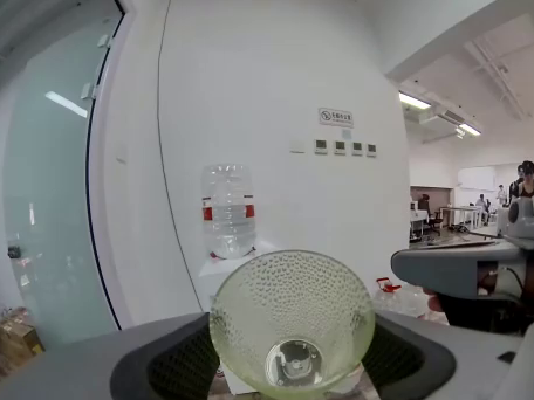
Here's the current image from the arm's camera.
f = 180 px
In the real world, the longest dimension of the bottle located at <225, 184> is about 17.4 inches.
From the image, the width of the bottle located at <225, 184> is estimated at 9.2 inches.
